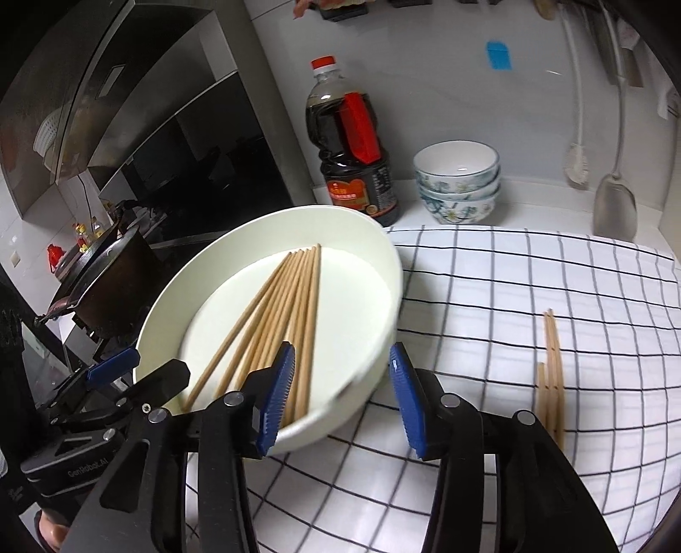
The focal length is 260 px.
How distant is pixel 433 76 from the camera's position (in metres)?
0.260

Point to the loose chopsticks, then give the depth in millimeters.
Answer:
(552,374), 162 millimeters

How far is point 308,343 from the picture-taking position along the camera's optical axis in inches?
9.11

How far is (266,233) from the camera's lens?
0.337 metres

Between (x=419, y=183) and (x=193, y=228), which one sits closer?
(x=419, y=183)

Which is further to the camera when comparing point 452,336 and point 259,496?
point 452,336

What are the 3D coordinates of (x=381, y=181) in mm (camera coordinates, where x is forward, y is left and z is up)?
(330, -53, 147)

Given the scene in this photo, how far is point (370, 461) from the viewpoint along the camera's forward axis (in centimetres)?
16.8

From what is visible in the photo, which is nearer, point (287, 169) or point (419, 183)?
point (419, 183)

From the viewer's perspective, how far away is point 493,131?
28.6 centimetres

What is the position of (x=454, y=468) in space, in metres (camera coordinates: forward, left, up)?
(0.049, -0.028, -0.044)

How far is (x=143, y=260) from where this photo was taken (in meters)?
0.316

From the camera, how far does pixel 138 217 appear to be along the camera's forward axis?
89.8cm

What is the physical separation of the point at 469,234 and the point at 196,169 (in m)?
0.498

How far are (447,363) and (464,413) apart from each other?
6.08 inches

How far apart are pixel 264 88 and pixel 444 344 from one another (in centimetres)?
43.9

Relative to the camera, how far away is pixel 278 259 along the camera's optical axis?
34.5 cm

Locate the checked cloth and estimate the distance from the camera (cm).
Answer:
(532, 289), 22.7 cm

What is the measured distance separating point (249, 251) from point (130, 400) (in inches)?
11.07
